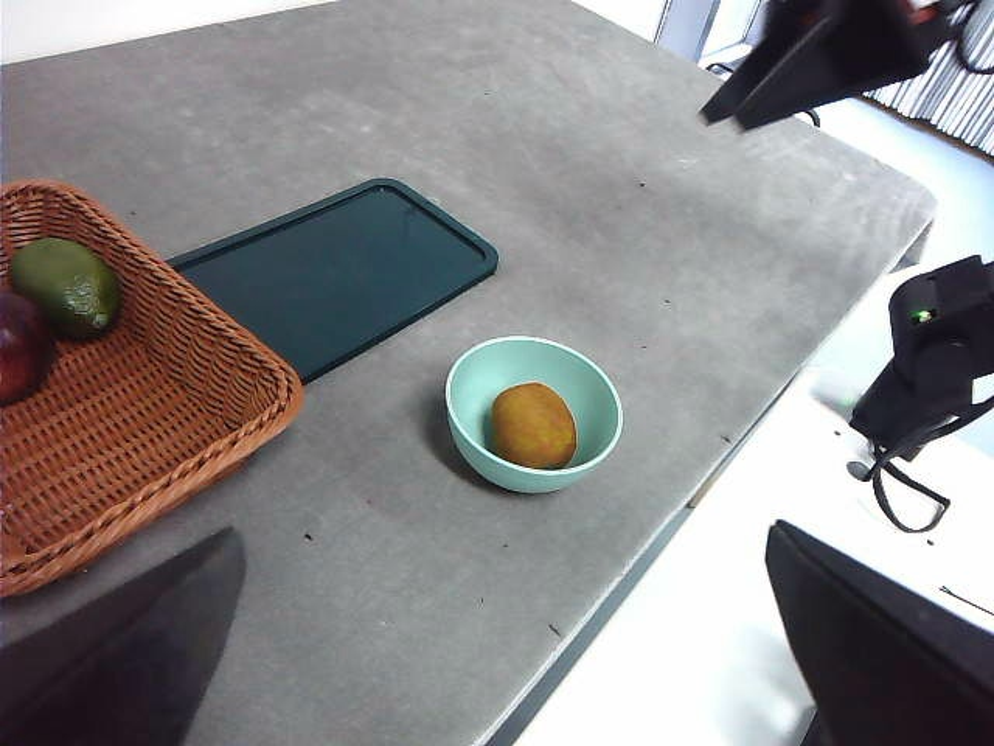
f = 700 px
What is the lateral distance, with direction, from the gripper tips to the dark red fruit located at <19, 347>? (Unit: centimetres) Round it. Format: JSON Use signs: + is left. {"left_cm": 29}
Please say whether the yellow-brown fruit lies to the right of the robot's hand. Format: JSON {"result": true}
How far should the end effector advance along its axis to be level with the wicker basket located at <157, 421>? (Unit: centimetres) Round it. Format: JSON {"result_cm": 31}
How far do I shift left or right to line up with the green fruit located at <67, 286>? (Unit: centimetres) Round it. Format: JSON Use signs: + is left. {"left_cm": 28}
